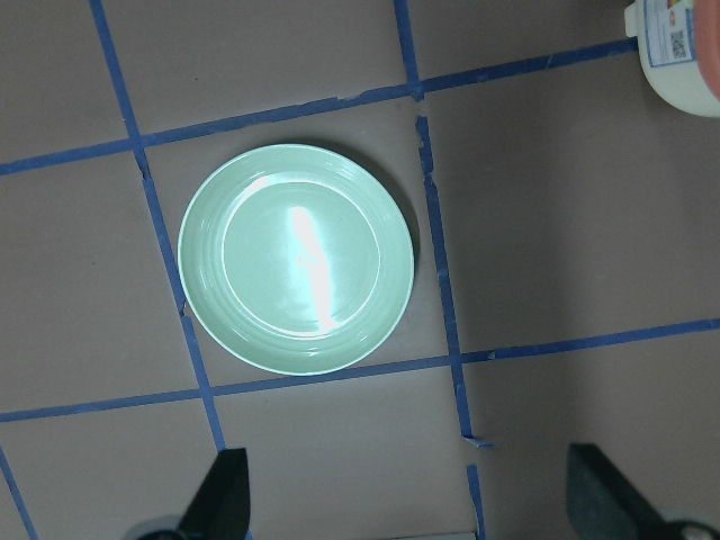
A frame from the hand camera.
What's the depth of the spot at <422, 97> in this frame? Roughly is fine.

~16 inches.

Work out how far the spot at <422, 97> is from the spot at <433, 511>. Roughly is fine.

~16 inches.

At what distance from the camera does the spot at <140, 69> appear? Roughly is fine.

~17 inches.

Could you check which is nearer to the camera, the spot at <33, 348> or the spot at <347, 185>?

The spot at <347, 185>.

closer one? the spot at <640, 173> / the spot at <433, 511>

The spot at <640, 173>.

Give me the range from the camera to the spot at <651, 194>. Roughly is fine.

~17 inches.

